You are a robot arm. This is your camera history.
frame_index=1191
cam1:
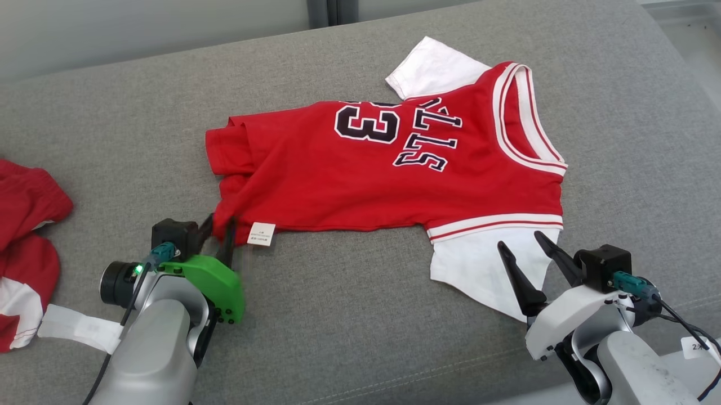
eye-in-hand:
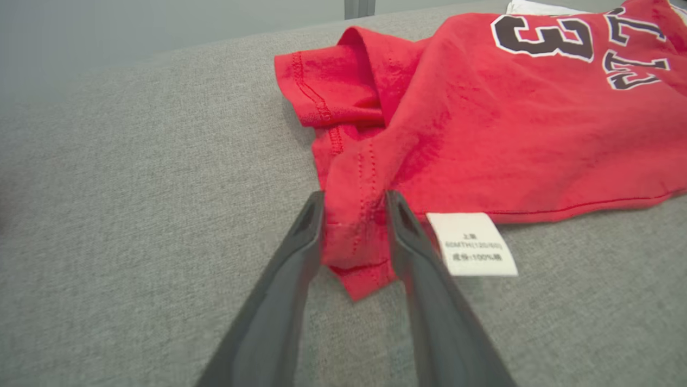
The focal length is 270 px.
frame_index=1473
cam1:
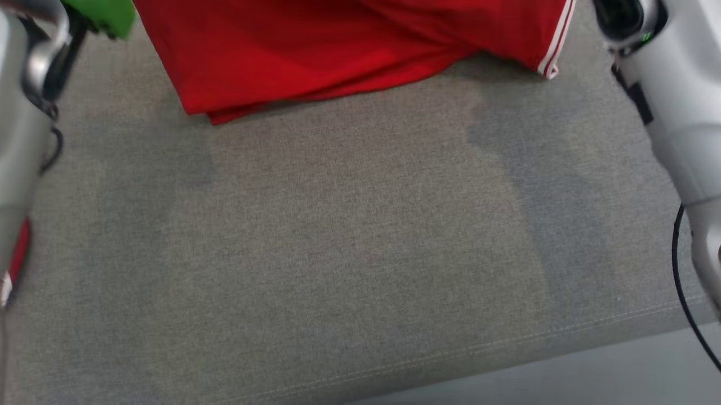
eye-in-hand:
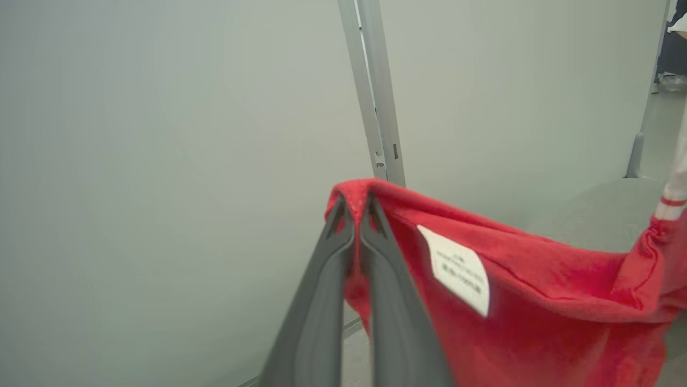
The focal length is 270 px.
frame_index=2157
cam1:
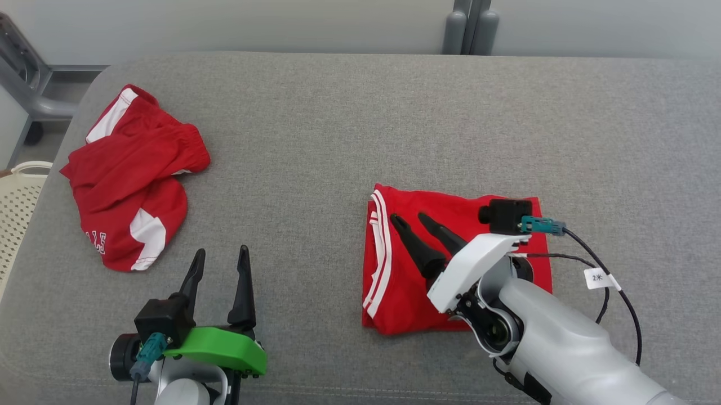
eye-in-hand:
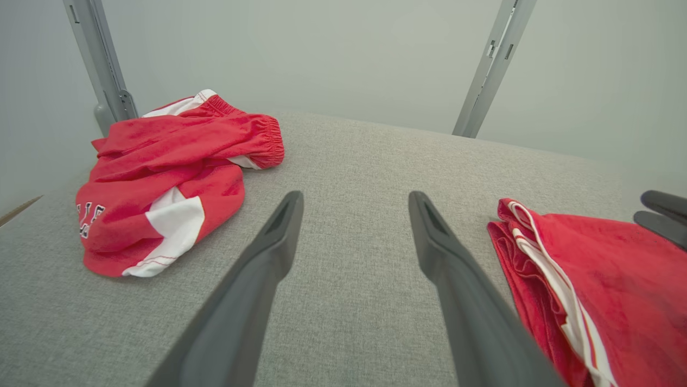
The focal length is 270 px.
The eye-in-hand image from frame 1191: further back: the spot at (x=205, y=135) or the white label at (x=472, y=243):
spot at (x=205, y=135)
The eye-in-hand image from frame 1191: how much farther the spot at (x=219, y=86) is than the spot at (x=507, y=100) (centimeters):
3.6
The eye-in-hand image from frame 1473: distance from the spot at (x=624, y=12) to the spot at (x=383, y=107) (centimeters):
80.9
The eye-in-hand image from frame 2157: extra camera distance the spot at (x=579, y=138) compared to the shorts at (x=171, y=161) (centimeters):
50.9
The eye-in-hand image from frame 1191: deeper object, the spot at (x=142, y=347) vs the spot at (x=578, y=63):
spot at (x=578, y=63)
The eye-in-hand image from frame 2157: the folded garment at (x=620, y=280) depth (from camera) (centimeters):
20.1
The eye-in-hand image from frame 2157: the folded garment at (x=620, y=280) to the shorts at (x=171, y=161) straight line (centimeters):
38.5
